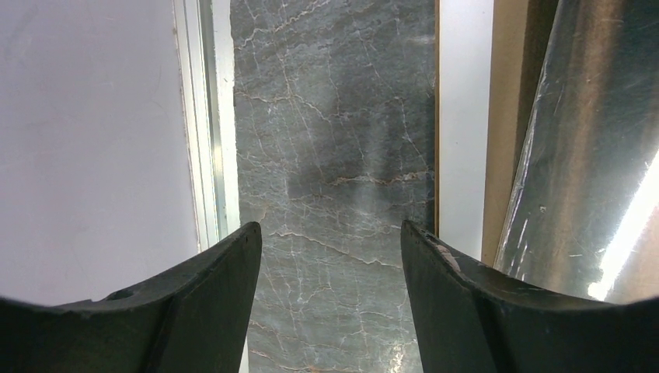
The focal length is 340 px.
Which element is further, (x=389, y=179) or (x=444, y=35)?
(x=389, y=179)

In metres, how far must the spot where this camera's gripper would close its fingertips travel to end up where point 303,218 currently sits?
0.028

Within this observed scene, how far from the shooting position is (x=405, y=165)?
0.463 ft

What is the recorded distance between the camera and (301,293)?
0.194 meters

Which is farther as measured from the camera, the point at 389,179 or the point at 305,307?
the point at 305,307

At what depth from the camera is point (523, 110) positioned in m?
0.115

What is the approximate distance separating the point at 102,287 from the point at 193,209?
3.27 inches

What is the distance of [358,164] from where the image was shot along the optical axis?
0.492ft

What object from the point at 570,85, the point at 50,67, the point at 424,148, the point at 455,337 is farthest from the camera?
the point at 50,67

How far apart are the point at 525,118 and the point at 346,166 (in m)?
0.073

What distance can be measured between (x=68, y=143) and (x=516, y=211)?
22.2 centimetres

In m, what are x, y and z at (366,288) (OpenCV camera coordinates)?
(0.016, 0.052, 0.173)

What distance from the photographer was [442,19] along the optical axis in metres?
0.116

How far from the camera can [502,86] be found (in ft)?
0.378

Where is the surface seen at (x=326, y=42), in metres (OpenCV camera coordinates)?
(-0.003, -0.059, 0.136)

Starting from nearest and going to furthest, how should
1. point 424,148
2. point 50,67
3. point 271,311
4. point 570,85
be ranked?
point 570,85 → point 424,148 → point 50,67 → point 271,311

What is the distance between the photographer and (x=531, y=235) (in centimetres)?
12.9

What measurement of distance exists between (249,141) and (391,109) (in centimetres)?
7.5

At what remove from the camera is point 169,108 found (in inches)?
9.24

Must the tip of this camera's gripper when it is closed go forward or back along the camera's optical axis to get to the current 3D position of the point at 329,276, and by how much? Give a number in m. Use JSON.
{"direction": "forward", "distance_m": 0.031}

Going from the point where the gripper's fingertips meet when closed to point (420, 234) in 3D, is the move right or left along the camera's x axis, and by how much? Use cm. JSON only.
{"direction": "right", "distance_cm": 3.3}

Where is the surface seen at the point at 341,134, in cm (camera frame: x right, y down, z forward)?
(0.3, -2.3, 14.8)

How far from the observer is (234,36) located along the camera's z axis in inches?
6.02

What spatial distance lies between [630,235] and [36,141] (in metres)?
0.260

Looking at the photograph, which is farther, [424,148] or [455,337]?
[424,148]

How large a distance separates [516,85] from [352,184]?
0.076 meters

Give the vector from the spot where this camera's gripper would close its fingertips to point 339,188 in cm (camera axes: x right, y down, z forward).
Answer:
(0.4, -1.8, 0.9)
